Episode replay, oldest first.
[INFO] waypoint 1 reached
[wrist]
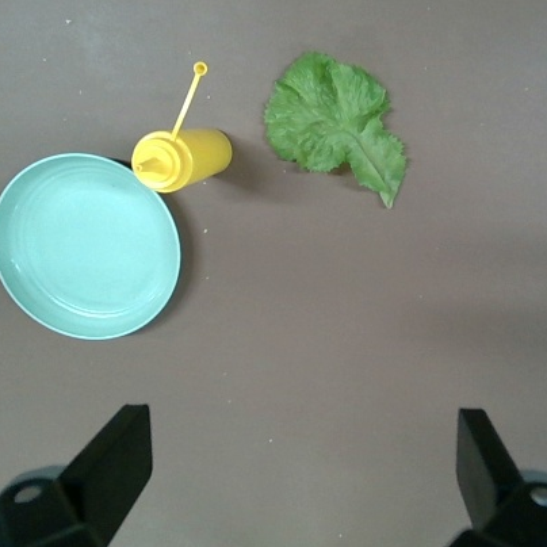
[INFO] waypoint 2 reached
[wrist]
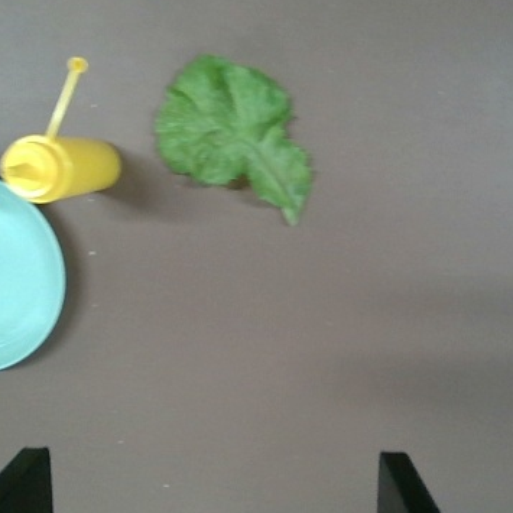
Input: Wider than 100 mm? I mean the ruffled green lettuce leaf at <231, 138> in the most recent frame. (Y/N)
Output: Y
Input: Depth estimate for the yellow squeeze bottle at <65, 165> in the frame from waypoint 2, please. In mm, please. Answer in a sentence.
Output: The yellow squeeze bottle at <65, 165> in the frame from waypoint 2 appears at a camera distance of 395 mm.
